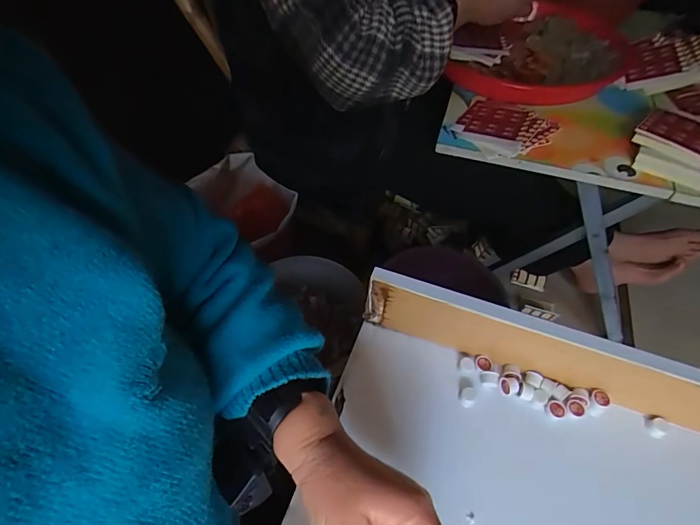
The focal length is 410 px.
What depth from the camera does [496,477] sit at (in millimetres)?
393

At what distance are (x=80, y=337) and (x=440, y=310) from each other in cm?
29.2

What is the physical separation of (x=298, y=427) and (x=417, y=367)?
180mm

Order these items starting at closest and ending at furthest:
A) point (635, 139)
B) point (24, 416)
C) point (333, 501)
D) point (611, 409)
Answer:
point (24, 416)
point (333, 501)
point (611, 409)
point (635, 139)

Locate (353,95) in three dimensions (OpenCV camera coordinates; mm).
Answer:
(4, -237, 576)

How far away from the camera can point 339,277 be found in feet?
2.633

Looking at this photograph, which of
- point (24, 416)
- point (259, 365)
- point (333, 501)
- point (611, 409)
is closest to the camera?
point (24, 416)

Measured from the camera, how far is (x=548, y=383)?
39.8 cm

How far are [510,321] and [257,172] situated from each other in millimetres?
581

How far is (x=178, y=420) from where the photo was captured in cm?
21.6

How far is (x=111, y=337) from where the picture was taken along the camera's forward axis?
184 mm

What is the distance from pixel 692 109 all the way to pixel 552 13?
0.969 feet

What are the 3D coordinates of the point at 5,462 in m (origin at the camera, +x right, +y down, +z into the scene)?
(-0.128, 0.074, 0.152)

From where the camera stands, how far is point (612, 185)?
1.736ft

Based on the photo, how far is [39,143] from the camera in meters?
0.175

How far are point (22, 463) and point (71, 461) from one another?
0.020m

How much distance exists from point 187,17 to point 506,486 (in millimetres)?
779

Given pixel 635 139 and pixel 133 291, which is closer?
pixel 133 291

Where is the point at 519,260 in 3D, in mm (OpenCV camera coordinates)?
(352, -4, 847)

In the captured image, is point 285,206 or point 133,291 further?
point 285,206

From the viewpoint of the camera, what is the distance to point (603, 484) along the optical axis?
0.372 meters

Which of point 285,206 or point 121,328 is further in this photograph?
point 285,206

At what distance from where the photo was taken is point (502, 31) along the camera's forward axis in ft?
2.247
